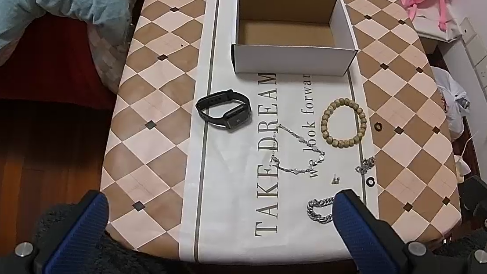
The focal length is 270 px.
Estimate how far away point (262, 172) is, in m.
0.354
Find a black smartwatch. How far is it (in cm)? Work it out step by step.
Position in the image: (233, 118)
Edges: (219, 91), (228, 129)
Size in pixels = sqrt((228 - 219)^2 + (129 - 91)^2) = 39 px
Actual size ≈ 5.7 cm
Depth = focal length * actual size / size in pixels = 270 * 5.7 / 39 = 39.5 cm
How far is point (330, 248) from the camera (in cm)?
30.1
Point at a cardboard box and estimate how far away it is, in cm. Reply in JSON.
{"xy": [284, 31], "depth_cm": 45.1}
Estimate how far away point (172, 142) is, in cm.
38.2
